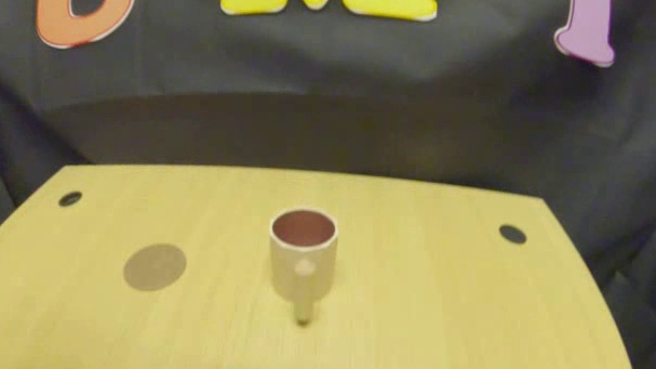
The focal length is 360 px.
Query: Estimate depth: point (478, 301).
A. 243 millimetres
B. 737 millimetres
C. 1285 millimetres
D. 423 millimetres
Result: D
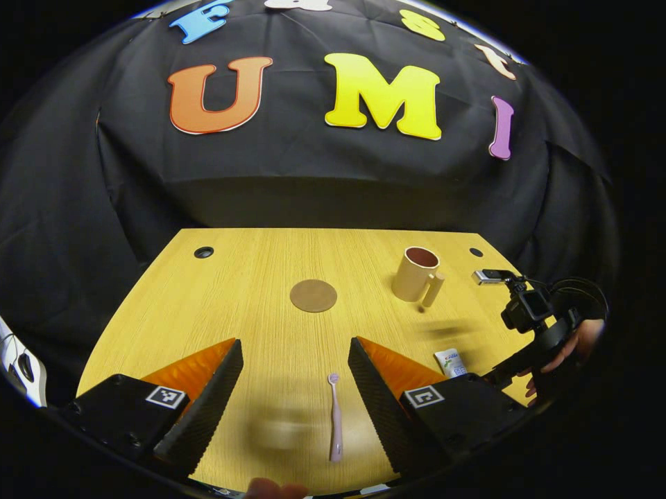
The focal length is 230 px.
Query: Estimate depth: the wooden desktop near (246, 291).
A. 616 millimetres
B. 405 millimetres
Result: B
